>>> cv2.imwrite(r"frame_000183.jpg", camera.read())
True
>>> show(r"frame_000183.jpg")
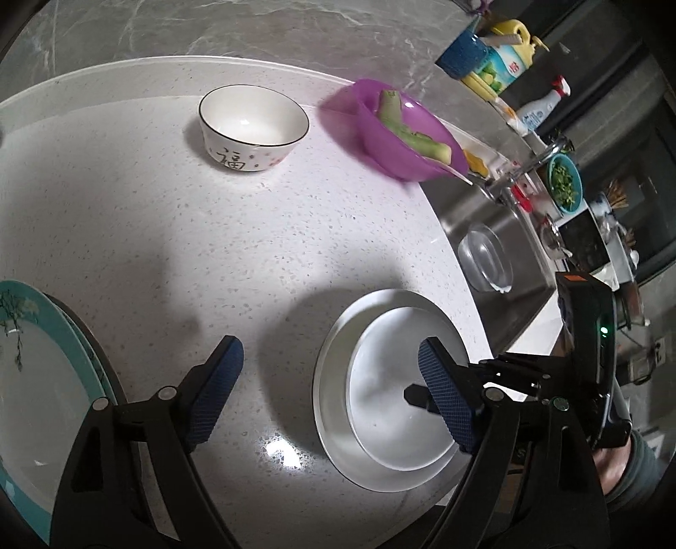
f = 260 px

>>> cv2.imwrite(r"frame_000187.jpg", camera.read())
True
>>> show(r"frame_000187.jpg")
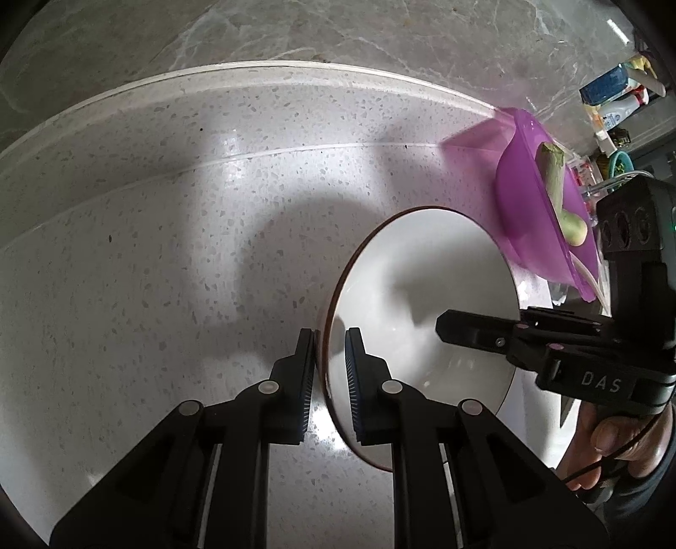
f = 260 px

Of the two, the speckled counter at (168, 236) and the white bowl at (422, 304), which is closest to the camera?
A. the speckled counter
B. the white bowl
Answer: A
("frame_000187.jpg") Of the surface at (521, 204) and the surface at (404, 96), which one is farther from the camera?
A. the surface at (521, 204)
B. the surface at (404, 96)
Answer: A
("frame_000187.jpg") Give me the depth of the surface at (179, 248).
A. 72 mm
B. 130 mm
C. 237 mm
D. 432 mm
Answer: B
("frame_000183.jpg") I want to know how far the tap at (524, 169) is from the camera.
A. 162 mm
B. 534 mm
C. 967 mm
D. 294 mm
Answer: B
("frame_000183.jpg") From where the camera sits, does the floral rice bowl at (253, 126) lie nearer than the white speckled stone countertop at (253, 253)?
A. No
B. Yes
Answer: A
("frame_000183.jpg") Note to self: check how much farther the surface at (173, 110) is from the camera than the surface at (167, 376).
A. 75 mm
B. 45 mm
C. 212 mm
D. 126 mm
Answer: A
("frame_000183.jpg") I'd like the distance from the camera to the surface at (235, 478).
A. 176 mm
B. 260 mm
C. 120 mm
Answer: C
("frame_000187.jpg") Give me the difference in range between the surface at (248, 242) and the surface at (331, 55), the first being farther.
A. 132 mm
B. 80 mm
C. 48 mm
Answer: C
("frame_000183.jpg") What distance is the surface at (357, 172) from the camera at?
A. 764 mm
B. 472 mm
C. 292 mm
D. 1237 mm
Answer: C
